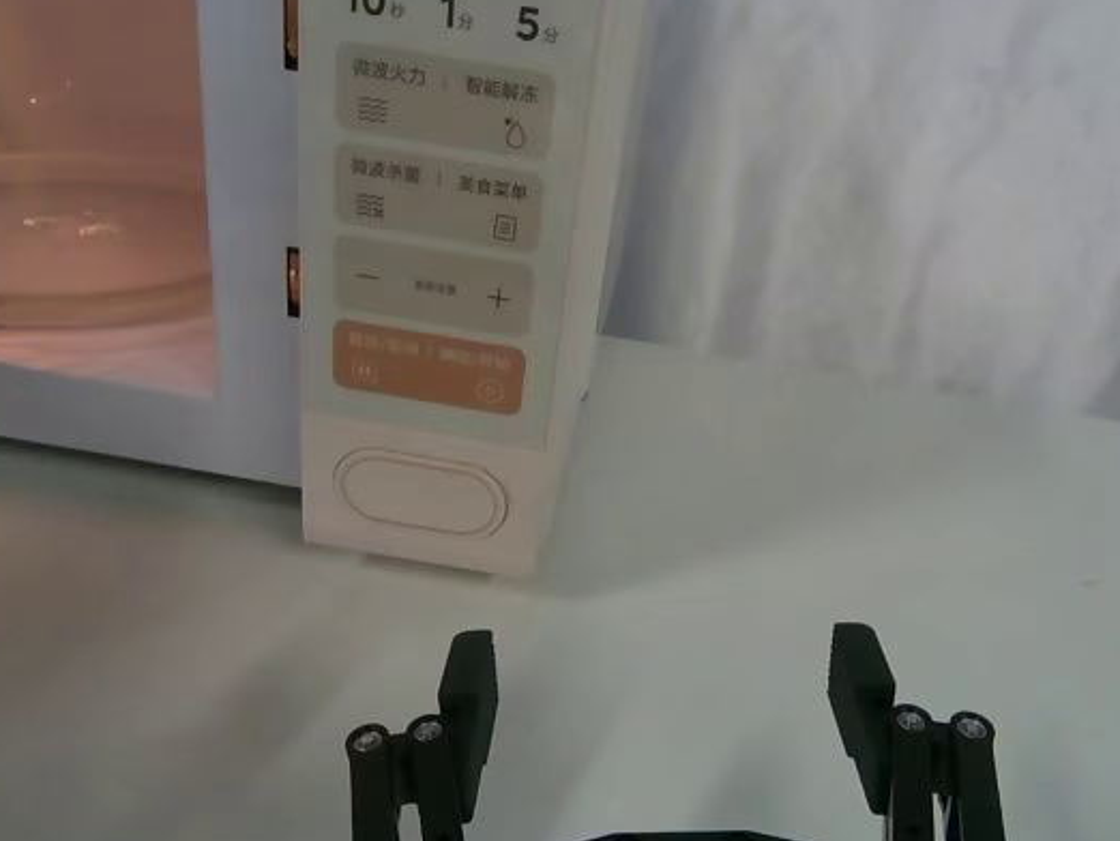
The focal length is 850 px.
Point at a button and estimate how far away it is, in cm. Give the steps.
Location: (402, 490)
Opposite edges: (336, 478), (507, 510)
Size in the image = sqrt((507 - 336)^2 + (510 - 478)^2) = 174 px
Actual size: about 5.7 cm
Depth = focal length * actual size / size in the image = 850 * 5.7 / 174 = 27.8 cm
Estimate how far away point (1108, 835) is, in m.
0.25
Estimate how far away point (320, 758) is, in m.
0.23
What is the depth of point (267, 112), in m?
0.23
